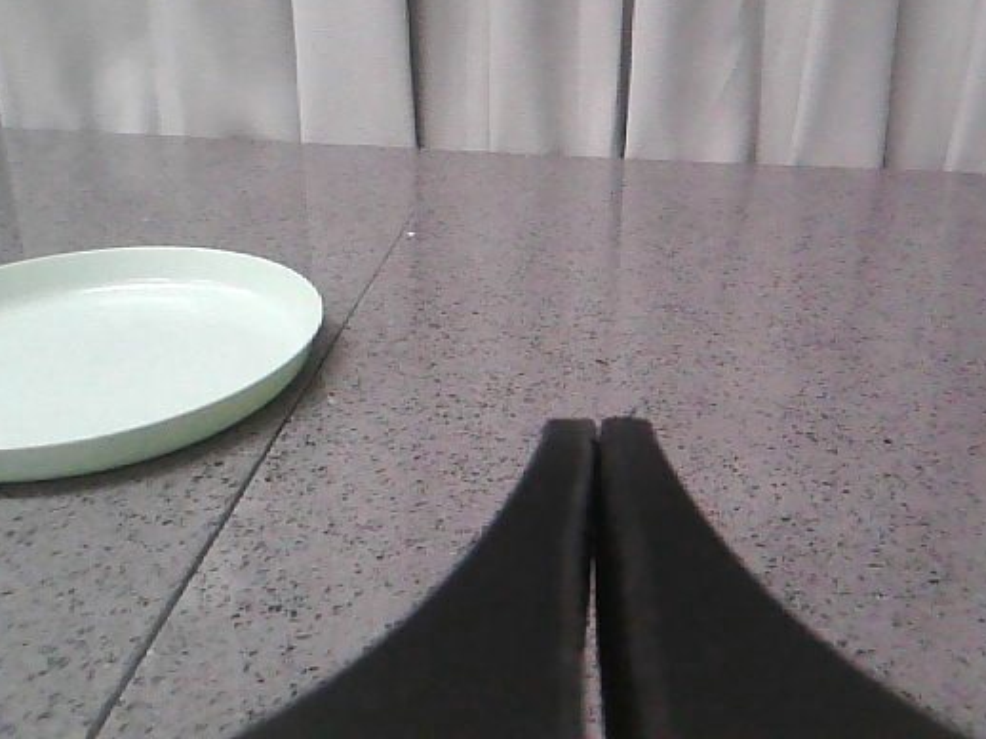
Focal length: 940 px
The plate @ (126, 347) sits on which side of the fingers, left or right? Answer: left
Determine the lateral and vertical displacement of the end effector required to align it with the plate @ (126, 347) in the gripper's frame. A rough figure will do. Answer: left by 202 millimeters, down by 115 millimeters
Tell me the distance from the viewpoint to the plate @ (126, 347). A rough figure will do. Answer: approximately 407 millimeters
